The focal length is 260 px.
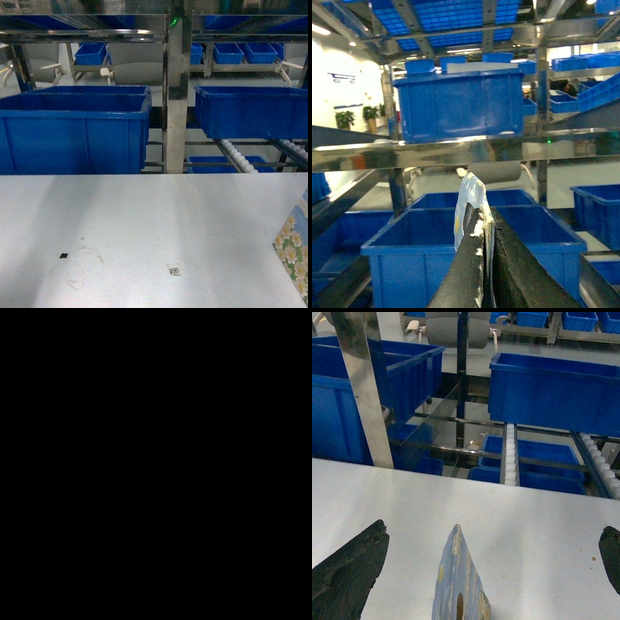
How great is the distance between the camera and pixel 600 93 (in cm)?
87.3

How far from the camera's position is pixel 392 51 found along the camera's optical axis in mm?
1022

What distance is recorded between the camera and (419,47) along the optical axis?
1.002 m

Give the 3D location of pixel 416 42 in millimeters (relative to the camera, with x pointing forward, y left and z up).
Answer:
(907, 171, 390)

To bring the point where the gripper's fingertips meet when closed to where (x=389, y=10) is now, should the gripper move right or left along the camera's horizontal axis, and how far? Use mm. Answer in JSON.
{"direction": "left", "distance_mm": 236}

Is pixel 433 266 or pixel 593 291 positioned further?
pixel 593 291

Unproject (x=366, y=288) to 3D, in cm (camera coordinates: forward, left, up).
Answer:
(77.8, 30.7, -41.5)

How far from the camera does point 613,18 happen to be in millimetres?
881

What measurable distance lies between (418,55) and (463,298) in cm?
109.7

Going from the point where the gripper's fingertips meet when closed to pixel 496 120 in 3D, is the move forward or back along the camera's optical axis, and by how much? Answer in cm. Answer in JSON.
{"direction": "forward", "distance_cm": 59.8}

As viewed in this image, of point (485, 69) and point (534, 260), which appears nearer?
point (534, 260)

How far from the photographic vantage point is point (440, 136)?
27.78 inches

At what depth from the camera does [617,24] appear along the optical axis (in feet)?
2.995

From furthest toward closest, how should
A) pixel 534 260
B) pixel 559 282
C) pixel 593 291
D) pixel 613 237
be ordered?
pixel 613 237 → pixel 593 291 → pixel 559 282 → pixel 534 260

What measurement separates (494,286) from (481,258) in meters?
0.021

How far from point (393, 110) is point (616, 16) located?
86.4cm

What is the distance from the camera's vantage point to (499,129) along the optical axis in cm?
69.9

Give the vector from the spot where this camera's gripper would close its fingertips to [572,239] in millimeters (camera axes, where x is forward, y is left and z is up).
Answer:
(454, -223, -160)

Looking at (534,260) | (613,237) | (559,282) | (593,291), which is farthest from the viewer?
(613,237)

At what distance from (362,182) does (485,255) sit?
0.925 m

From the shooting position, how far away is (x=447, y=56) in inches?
41.49

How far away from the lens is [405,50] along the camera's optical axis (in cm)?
104.5

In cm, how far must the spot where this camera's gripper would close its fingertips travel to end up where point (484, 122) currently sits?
61.0

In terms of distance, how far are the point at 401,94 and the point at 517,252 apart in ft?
2.232

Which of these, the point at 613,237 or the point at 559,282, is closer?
the point at 559,282

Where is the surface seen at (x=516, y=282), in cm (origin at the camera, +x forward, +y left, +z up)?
(6.6, -1.3, -3.3)

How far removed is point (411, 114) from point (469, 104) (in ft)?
0.534
